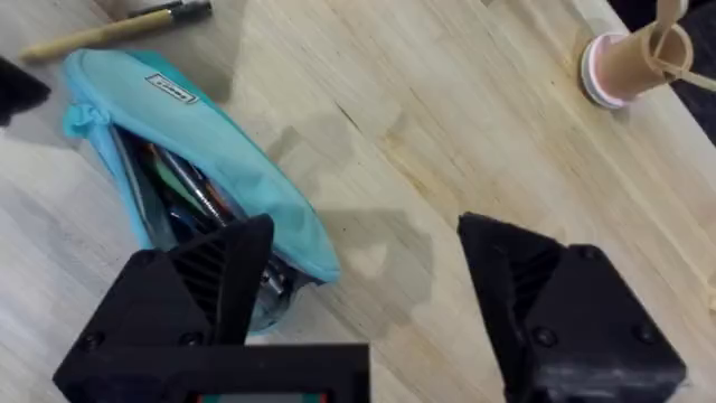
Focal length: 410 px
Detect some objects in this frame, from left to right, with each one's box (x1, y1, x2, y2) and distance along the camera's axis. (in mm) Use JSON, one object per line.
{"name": "wooden stick", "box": [20, 10, 173, 63], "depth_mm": 317}
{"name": "light blue pencil case", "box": [64, 49, 339, 332], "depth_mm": 269}
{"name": "bamboo cup", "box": [595, 24, 694, 100], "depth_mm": 396}
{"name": "wooden stick", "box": [654, 58, 716, 92], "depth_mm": 347}

